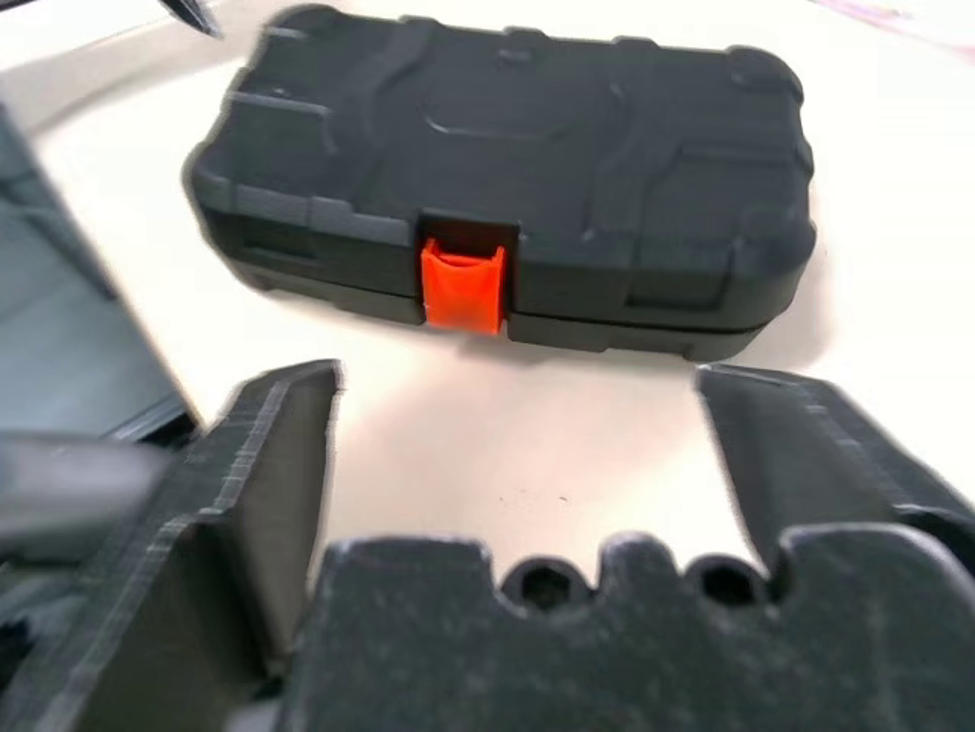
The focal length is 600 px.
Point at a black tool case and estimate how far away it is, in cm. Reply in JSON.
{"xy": [597, 194], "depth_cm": 20.8}
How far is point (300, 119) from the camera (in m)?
0.233
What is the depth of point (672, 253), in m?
0.194
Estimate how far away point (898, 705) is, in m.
0.041
